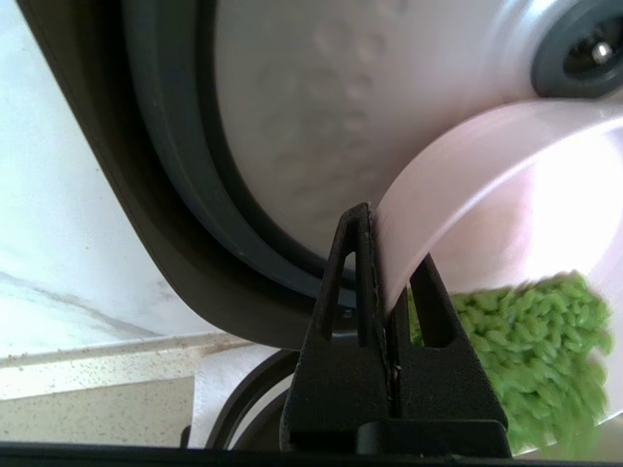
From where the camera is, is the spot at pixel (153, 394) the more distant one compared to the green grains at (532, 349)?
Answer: yes
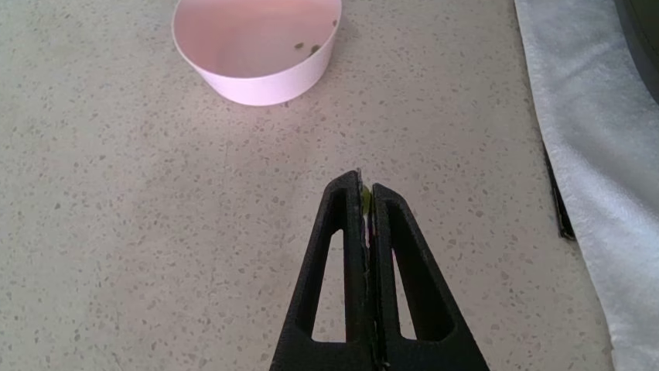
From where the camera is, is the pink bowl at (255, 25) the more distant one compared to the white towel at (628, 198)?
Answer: yes
